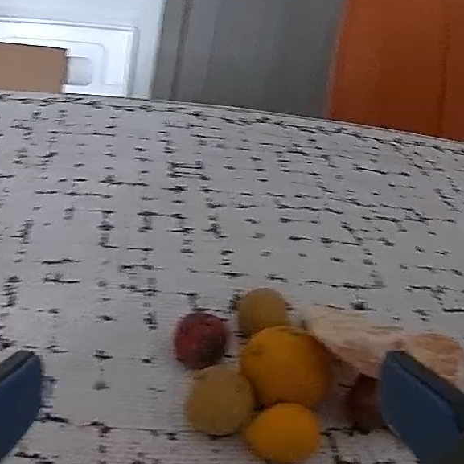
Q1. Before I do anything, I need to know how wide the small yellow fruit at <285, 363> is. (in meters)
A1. ~0.036 m

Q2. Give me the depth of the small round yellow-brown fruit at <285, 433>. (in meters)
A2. ~0.211 m

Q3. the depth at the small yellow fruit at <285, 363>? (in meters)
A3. ~0.228 m

